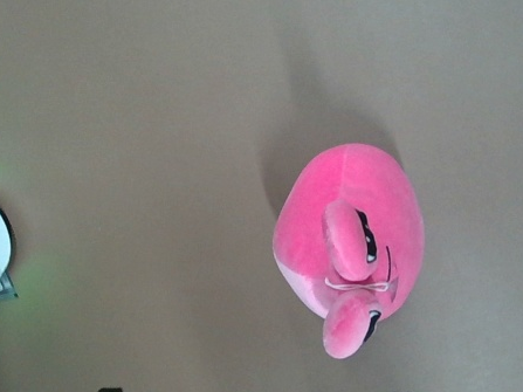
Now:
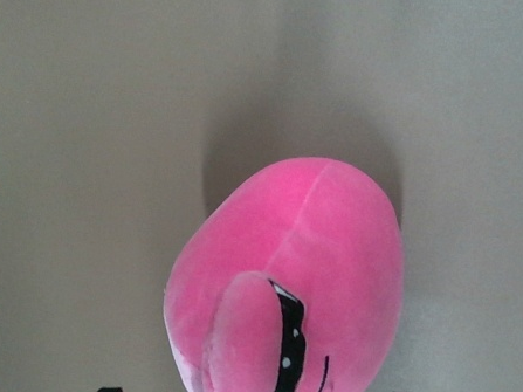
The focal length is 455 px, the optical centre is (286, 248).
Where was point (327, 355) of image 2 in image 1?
[386, 245]
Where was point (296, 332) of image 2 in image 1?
[367, 227]
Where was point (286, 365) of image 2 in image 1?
[368, 240]
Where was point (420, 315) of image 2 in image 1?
[438, 229]
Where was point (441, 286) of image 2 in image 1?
[444, 204]
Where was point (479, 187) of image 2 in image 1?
[445, 132]
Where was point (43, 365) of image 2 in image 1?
[183, 368]
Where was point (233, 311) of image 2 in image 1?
[334, 215]
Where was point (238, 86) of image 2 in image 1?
[272, 121]
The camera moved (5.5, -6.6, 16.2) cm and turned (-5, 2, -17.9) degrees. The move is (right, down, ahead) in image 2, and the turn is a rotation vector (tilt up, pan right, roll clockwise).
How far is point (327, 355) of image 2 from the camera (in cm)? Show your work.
Same point in image 1: (386, 245)
Lens distortion: small
With the camera's turn undone = (386, 245) rotated by (5, -2, 17.9) degrees = (372, 234)
Parallax in y = 234 − 355 = -121 px
Pixels from centre = 234 − 248 = -14 px
Depth = (focal length × move down − pixels from centre × move ahead) / parallax = (455 × (-6.6) − (-14) × 16.2) / (-121) = (-3003 − (-226.8)) / (-121) = -2776.2 / (-121) = 22.9 cm
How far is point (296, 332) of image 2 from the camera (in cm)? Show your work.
Same point in image 1: (367, 227)
Lens distortion: small
With the camera's turn undone = (367, 227) rotated by (5, -2, 17.9) degrees = (360, 211)
Parallax in y = 211 − 332 = -121 px
Pixels from centre = 211 − 248 = -37 px
Depth = (focal length × move down − pixels from centre × move ahead) / parallax = (455 × (-6.6) − (-37) × 16.2) / (-121) = (-3003 − (-599.4)) / (-121) = -2403.6 / (-121) = 19.9 cm
